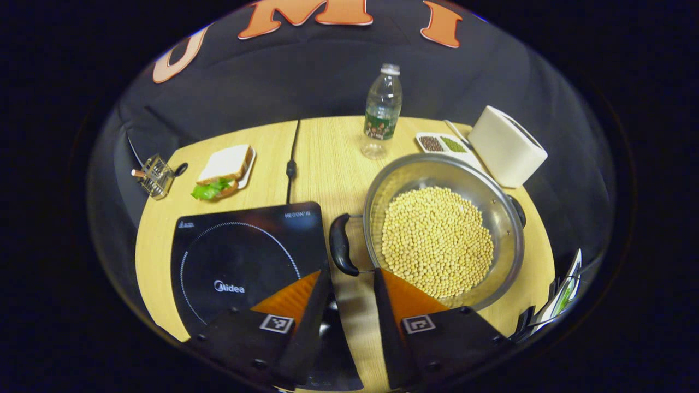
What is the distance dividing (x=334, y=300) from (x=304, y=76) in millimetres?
553

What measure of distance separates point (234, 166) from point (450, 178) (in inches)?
15.83

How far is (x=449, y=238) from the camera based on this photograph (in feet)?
0.775

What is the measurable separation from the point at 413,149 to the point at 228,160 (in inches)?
16.10

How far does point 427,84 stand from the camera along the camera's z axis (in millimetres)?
401

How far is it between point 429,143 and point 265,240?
40.5 cm

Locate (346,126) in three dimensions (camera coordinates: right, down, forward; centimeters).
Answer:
(-0.5, -22.2, 43.1)

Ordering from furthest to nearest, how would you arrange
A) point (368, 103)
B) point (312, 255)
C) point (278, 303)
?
1. point (368, 103)
2. point (312, 255)
3. point (278, 303)

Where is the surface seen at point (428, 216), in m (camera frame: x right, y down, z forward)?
(0.127, 0.031, 0.255)

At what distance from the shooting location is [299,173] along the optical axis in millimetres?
326

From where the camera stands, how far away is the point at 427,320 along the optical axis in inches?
2.33

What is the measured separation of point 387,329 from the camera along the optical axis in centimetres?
6.6

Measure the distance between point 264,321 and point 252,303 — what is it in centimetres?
11.8

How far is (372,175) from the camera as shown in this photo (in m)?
0.326

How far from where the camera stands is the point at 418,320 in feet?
0.203

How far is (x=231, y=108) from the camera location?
1.225 feet

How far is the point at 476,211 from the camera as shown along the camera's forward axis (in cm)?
25.2

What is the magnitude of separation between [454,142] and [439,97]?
237 mm

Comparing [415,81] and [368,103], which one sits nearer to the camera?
[368,103]

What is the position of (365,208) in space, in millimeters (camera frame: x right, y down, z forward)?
(19, 12, 193)

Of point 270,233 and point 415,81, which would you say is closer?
point 270,233

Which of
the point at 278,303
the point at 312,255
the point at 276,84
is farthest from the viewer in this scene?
the point at 276,84

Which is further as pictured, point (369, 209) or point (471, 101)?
point (471, 101)
